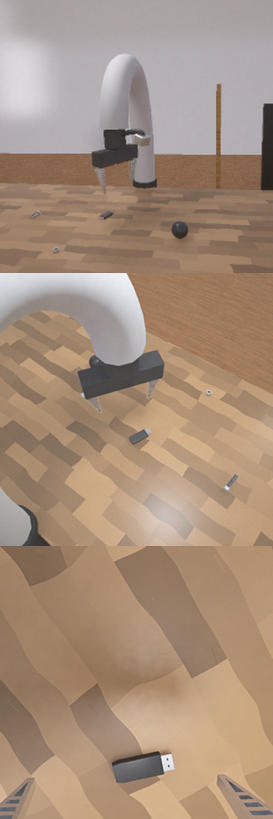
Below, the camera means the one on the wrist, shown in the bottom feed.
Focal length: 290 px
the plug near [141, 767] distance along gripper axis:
3 inches
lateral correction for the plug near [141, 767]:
right
